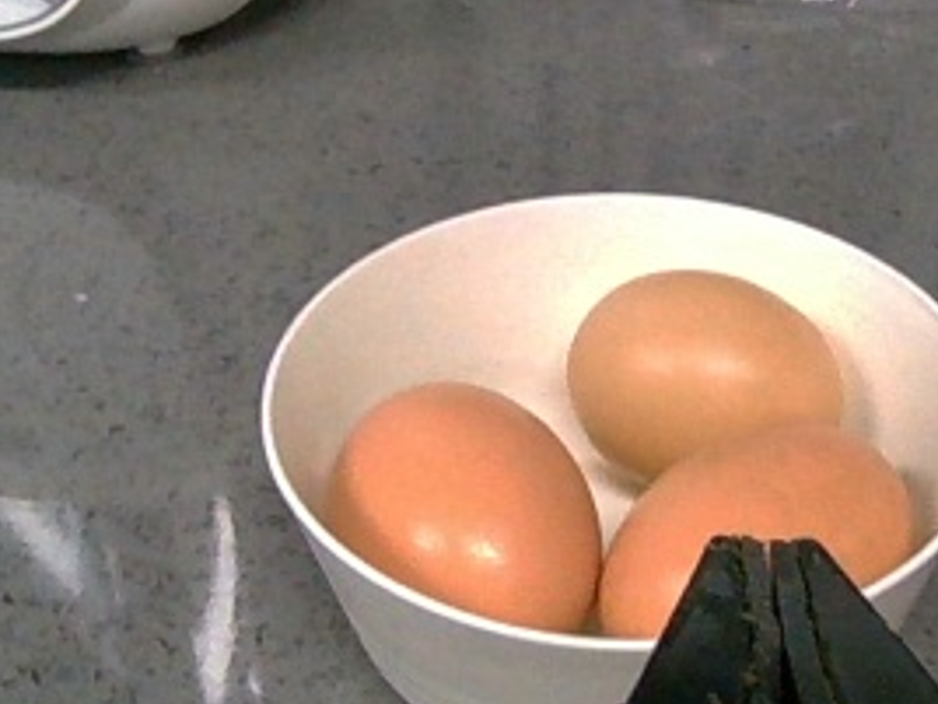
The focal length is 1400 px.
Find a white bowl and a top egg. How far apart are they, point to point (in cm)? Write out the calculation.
White bowl: pixel (481, 299), depth: about 27.1 cm
Top egg: pixel (691, 362), depth: about 24.6 cm
Offset across the image: about 4.1 cm
Depth offset = 27.1 - 24.6 = 2.5 cm
Distance = sqrt(offset across the image^2 + depth offset^2) = sqrt(4.1^2 + 2.5^2) = 4.8 cm
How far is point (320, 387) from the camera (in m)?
0.237
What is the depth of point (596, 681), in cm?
18.6
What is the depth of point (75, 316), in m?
0.324
